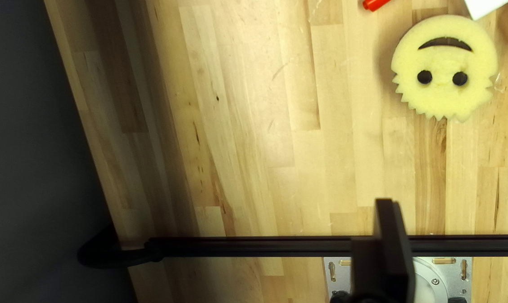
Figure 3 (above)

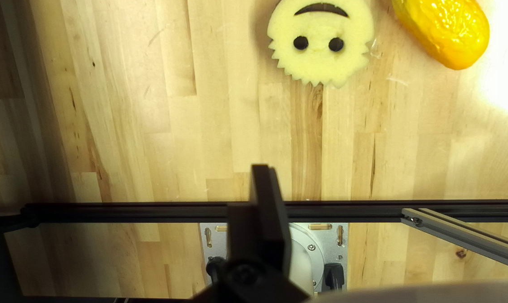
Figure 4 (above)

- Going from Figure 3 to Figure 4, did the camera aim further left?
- No
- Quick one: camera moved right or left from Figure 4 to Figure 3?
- Left
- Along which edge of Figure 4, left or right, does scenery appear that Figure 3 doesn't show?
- Right
